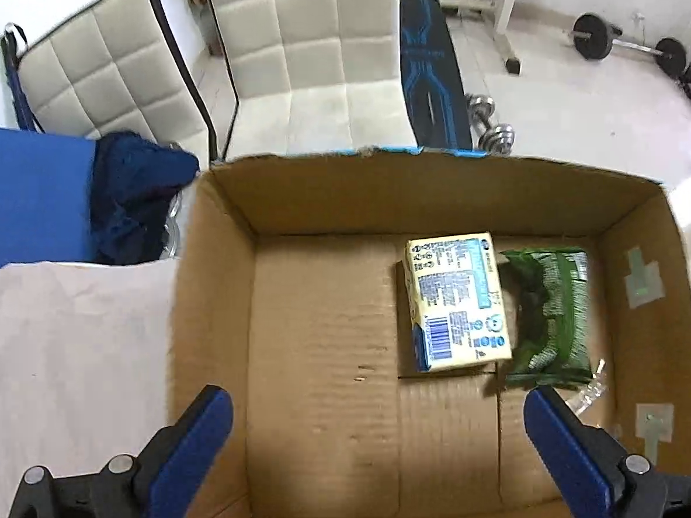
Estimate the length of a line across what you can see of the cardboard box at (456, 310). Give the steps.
Actual span ≈ 9.0 cm
Edge pixels: (447, 237), (464, 367)
Span in the image = √((464 - 447)² + (367 - 237)²) = 131 px
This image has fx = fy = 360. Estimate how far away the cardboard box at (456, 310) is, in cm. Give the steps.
Depth = focal length × actual span / span in the image = 360 × 9.0 / 131 = 24.7 cm
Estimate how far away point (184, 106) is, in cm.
62.9
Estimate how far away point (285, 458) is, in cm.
24.2
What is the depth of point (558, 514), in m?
0.204
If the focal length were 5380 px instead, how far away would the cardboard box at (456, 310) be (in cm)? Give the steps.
Depth = focal length × actual span / span in the image = 5380 × 9.0 / 131 = 369.6 cm
